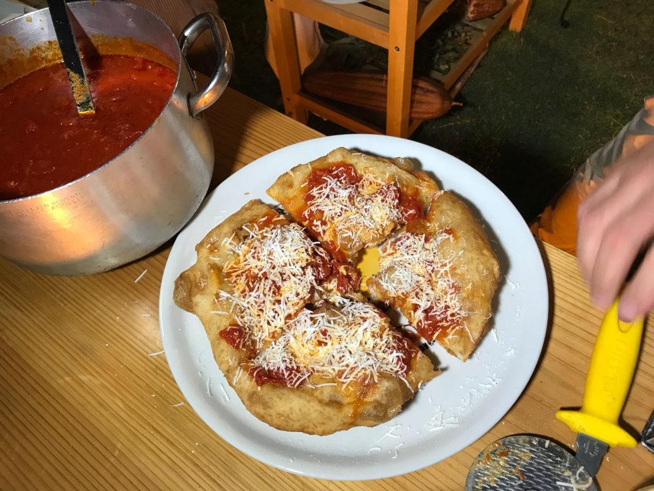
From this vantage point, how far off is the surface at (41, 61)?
Maybe 63.7 centimeters.
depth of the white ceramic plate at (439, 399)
Roughly 57.0 centimeters from the viewpoint.
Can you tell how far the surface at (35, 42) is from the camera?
It's roughly 61.7 centimeters from the lens.
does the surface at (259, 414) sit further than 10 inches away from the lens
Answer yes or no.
yes
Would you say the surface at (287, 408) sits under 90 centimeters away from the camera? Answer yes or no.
yes
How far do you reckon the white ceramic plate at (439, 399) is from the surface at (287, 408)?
12.0 centimeters or so.
